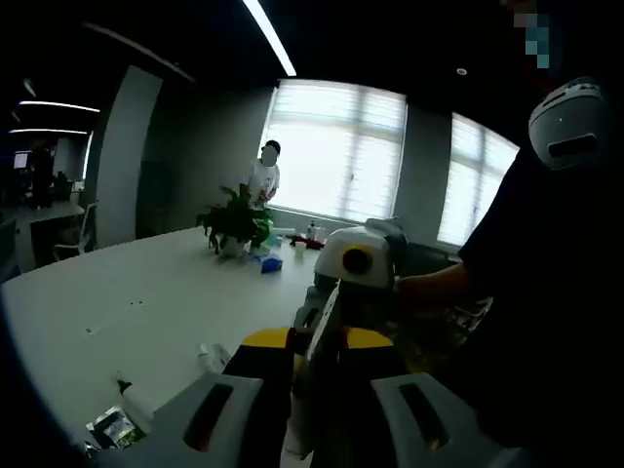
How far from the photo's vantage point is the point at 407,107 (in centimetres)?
212.3

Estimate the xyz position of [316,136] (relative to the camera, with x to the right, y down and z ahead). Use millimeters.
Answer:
(0, -1230, 2390)

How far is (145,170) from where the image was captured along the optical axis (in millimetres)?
2684

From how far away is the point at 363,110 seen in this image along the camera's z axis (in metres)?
2.250

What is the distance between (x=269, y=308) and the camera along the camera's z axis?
2.158ft

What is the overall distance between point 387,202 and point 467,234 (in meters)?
1.247

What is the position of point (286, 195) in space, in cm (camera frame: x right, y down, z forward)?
(-38.0, -48.6, 255.4)

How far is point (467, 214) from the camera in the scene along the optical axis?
7.247 feet

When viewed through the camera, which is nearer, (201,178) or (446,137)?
(446,137)

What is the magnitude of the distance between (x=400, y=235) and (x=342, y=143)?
244.5 centimetres

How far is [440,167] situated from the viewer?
7.147 feet

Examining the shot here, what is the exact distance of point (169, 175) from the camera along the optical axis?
2.662 metres

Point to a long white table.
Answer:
(127, 292)

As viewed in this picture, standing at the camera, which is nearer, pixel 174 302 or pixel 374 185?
pixel 174 302

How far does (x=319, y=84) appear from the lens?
2.247m

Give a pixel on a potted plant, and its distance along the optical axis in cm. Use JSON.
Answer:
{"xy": [237, 226], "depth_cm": 96.8}

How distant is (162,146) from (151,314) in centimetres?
357.4

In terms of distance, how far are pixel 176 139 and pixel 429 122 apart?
3.801 meters

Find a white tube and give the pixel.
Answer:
[136,402]

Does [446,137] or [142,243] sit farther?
[446,137]
